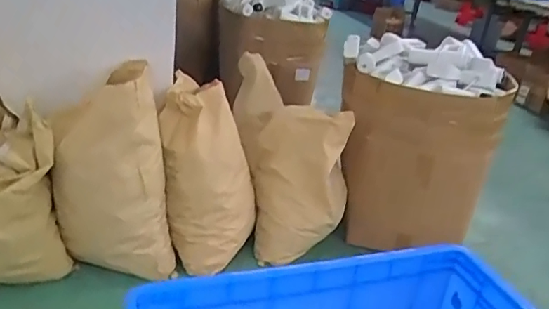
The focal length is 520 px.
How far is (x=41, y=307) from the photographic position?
5.198ft

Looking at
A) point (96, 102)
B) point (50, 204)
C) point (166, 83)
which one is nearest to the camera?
point (96, 102)

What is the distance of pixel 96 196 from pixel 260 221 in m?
0.566

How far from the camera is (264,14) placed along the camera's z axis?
279.0 centimetres

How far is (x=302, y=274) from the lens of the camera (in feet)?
2.361

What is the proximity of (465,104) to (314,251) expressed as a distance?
2.313 feet

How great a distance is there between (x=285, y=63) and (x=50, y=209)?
1301 millimetres

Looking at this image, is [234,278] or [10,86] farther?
[10,86]

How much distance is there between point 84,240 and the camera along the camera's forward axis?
5.360 feet

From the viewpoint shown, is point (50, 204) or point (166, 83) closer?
point (50, 204)

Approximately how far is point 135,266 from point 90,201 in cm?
26.5

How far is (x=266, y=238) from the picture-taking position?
180.2 cm

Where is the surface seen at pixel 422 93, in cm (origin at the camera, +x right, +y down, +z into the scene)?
(45.5, -18.6, 160.8)

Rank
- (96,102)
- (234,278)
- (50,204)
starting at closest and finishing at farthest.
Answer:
(234,278)
(96,102)
(50,204)

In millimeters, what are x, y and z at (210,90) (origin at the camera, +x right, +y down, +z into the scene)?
(-211, -209, 1725)

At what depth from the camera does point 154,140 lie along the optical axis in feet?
5.394

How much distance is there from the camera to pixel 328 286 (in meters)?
0.743

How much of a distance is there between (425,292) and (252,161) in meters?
1.133

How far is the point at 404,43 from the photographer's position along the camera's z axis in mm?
1771

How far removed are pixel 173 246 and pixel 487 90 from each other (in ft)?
3.662

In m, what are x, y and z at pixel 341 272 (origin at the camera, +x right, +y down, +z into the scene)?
(0.094, 0.165, 0.737)

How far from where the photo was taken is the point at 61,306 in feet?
5.247

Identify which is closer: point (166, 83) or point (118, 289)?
point (118, 289)
